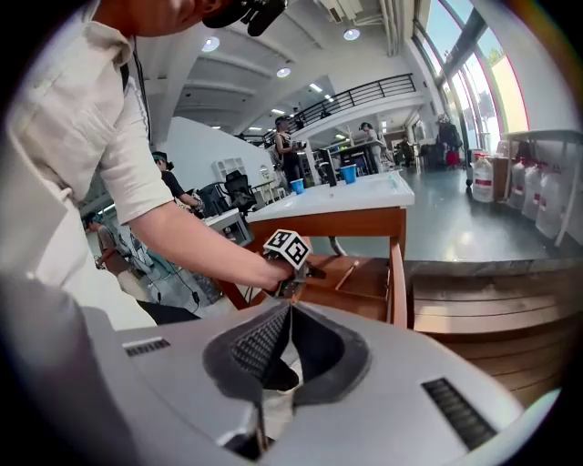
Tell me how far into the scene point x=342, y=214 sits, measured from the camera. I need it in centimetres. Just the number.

35.0

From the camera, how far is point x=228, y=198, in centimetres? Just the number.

265.1

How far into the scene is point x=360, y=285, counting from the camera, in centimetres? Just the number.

49.4

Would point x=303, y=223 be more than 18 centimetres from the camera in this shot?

Yes.

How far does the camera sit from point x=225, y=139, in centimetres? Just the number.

353.1

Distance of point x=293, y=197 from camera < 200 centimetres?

Yes.

